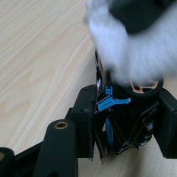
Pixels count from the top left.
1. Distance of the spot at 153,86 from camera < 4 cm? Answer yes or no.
No.
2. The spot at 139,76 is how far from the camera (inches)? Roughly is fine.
Approximately 3 in.
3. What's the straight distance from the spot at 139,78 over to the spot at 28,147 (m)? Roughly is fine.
Approximately 0.11 m.
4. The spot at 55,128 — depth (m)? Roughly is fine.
Approximately 0.07 m.
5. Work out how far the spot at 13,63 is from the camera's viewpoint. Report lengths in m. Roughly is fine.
Approximately 0.19 m.
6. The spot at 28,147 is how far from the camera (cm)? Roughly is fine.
Approximately 13 cm.
